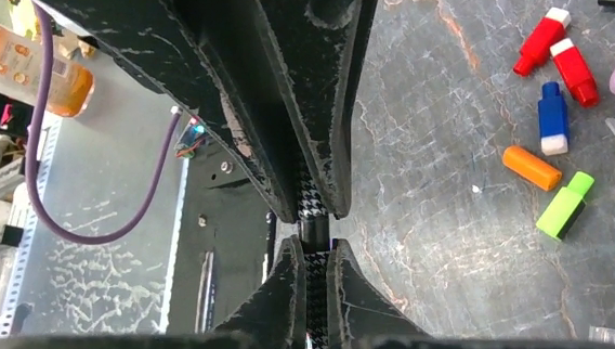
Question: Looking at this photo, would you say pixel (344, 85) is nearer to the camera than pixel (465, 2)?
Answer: Yes.

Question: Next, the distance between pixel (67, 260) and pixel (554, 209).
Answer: 54.5 cm.

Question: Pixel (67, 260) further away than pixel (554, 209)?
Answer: Yes.

